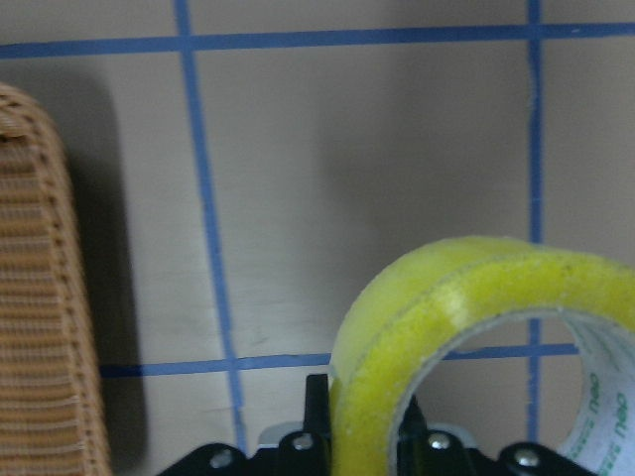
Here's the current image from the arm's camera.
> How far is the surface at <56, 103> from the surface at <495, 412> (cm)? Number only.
40.7
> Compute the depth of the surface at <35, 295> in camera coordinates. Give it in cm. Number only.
33.2
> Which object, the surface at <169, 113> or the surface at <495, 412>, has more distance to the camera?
surface at <495, 412>
